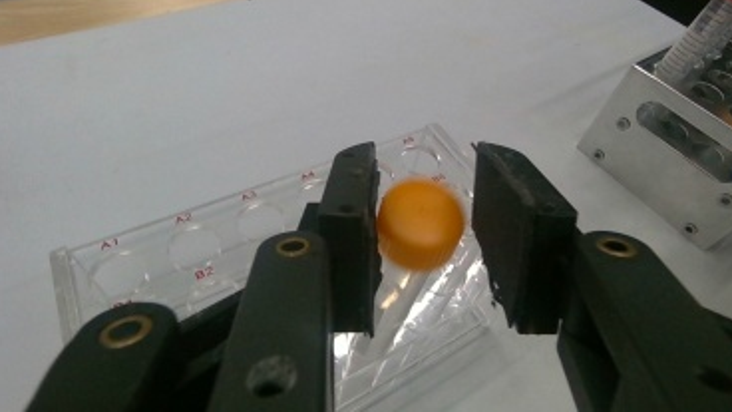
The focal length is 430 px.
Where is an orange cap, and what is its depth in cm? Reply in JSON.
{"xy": [420, 211], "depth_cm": 9.0}
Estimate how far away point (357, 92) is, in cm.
31.8
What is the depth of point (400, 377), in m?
0.194
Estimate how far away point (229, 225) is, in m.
0.154
